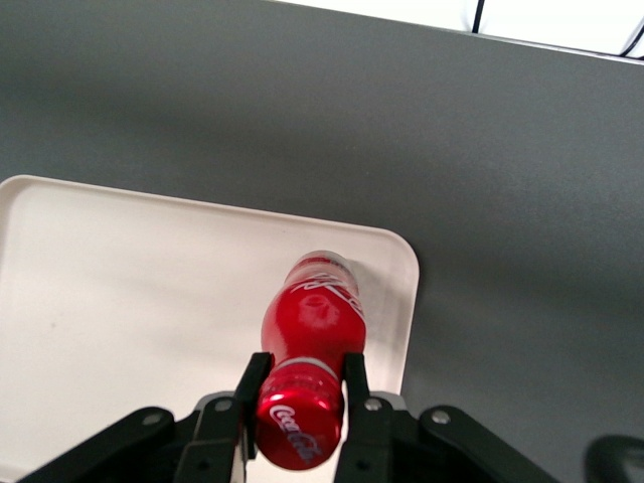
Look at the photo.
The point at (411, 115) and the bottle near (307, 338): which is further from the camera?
The point at (411, 115).
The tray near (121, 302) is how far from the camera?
33.3 centimeters.
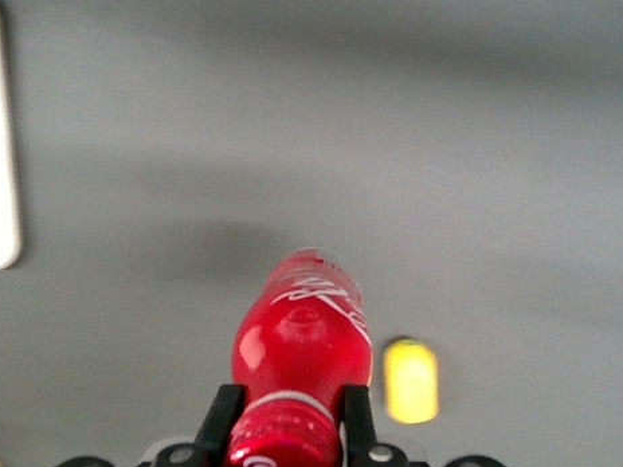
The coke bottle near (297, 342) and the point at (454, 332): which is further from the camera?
The point at (454, 332).
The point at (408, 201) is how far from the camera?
46.2 centimeters.
